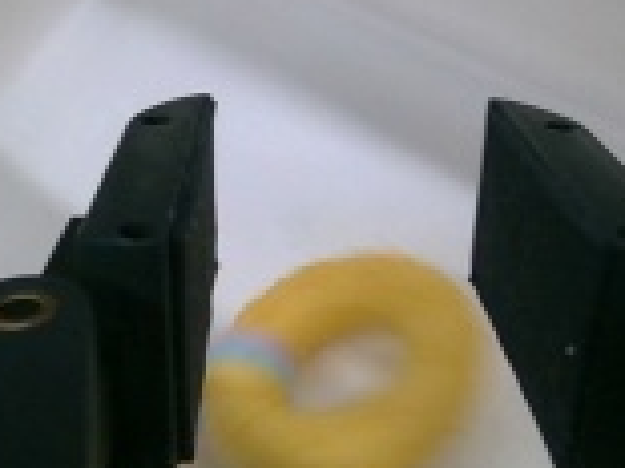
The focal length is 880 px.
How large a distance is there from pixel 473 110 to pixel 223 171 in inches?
3.10

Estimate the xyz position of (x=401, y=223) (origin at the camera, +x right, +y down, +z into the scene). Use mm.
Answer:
(26, -4, 260)

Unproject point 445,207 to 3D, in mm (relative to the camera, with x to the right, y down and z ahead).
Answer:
(39, -8, 260)

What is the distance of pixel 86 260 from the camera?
0.246 feet

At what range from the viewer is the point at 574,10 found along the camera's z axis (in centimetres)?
22.9

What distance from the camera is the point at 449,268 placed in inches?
9.99

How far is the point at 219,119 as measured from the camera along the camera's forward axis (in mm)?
280

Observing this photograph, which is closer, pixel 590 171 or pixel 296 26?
pixel 590 171

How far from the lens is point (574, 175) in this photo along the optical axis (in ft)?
0.284

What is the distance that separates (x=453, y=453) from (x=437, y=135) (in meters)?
0.091

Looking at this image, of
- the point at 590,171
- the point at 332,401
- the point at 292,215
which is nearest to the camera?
the point at 590,171

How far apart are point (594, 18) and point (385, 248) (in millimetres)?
86

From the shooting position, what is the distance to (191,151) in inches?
3.58

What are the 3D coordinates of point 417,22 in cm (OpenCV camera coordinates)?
(3.2, -6.6, 26.8)

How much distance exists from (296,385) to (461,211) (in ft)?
0.226

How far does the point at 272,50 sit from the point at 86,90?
0.065 meters

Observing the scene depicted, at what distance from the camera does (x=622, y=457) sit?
0.083m

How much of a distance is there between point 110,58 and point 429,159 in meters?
0.114

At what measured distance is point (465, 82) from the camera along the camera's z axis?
10.37 inches

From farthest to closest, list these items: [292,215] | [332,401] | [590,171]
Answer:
[292,215] > [332,401] > [590,171]

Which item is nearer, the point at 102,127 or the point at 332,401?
the point at 332,401

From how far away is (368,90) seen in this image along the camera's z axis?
27.2 cm
